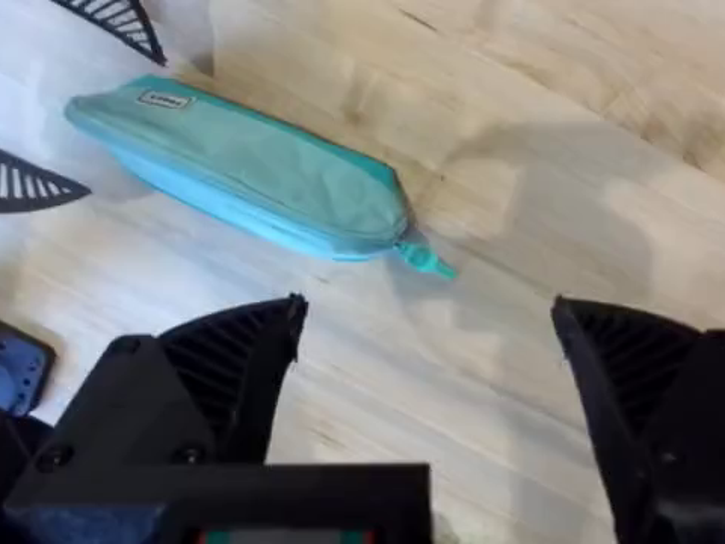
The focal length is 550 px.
The width across the bag near x=249, y=166 works out to 8.0 centimeters.
The bag near x=249, y=166 appears at a camera distance of 36.0 centimeters.
Measured end to end, the bag near x=249, y=166 is approximately 26.6 centimeters.
